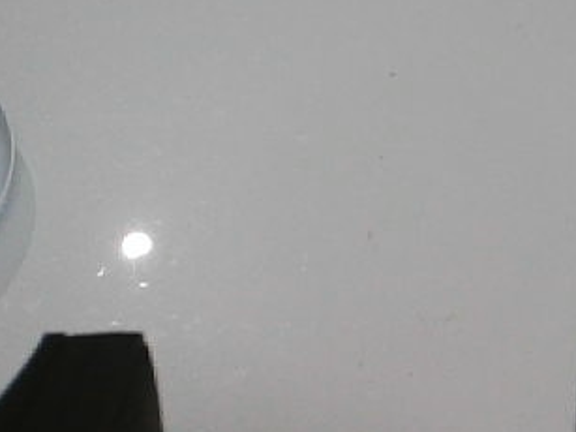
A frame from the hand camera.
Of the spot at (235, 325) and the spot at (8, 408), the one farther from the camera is the spot at (235, 325).
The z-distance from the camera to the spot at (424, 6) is 23 inches.
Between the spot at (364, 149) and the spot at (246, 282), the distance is 4 inches.
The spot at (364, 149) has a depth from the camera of 21 inches.
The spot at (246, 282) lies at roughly 19 inches from the camera.
